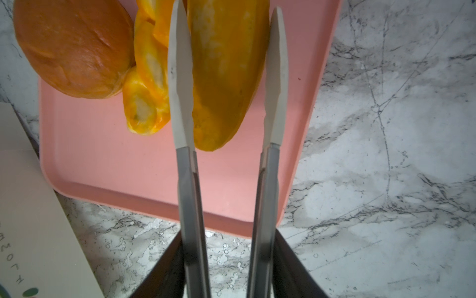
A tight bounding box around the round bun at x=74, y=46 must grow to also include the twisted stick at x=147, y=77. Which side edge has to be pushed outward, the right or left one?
right

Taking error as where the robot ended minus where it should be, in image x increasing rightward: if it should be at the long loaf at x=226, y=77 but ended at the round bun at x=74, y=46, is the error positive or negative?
negative

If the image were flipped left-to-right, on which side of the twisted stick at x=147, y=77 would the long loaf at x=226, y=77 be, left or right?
left

